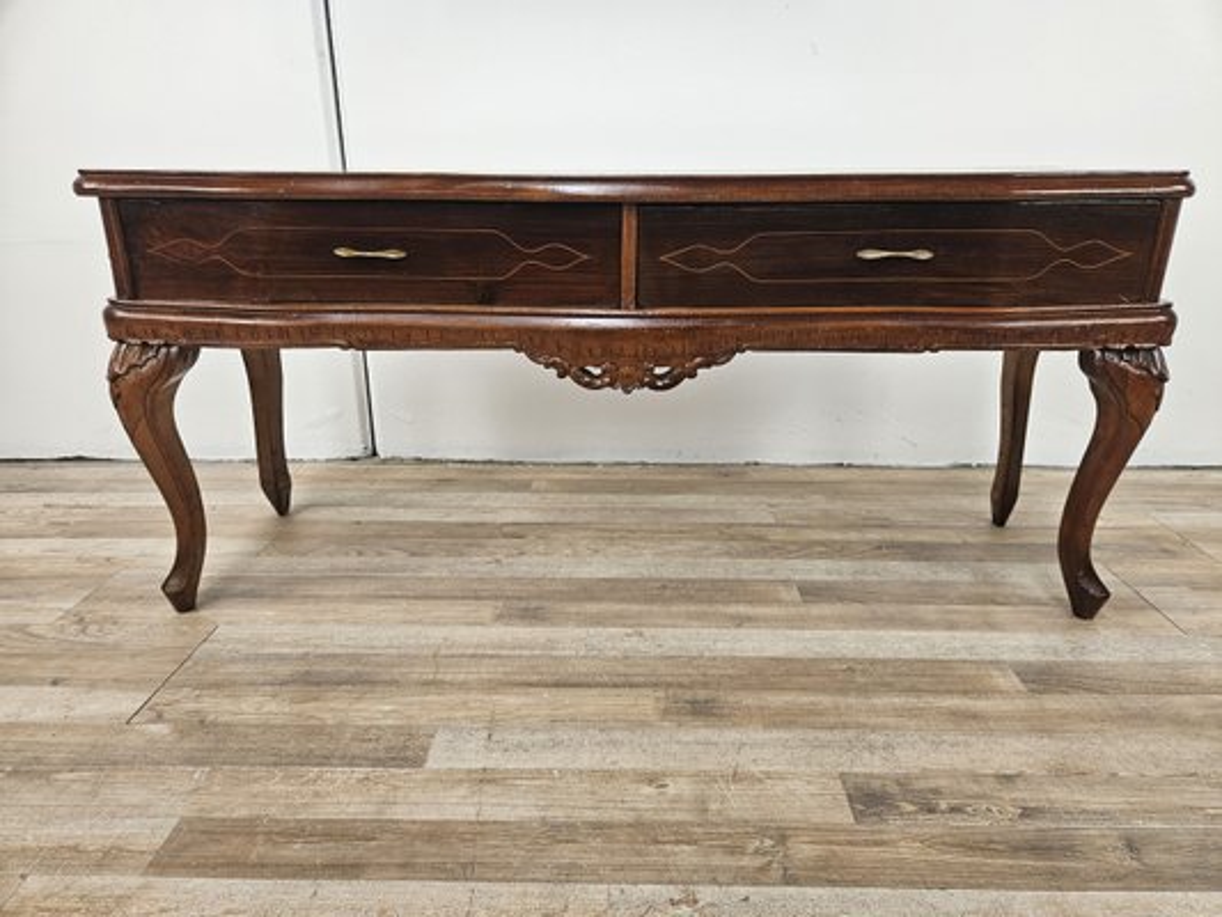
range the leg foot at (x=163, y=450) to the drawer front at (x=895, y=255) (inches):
32.7
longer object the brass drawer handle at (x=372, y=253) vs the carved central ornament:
carved central ornament
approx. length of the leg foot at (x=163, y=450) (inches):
11.7
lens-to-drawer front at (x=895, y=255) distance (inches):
45.6
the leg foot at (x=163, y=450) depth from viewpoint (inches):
50.0
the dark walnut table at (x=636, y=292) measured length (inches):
42.7
